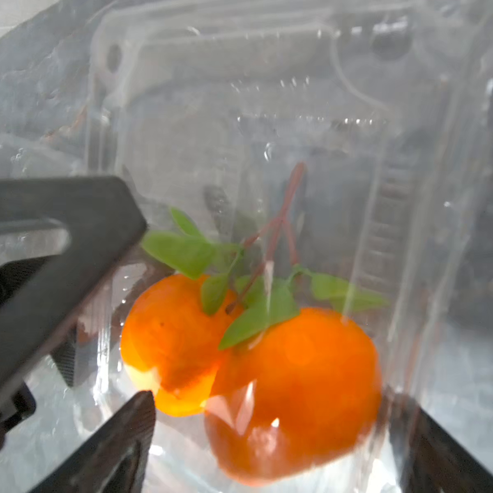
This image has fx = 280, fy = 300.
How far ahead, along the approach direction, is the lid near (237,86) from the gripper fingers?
Approx. 12.6 centimeters
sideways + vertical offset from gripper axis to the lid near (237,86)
Left: 2.4 centimeters / up: 9.5 centimeters
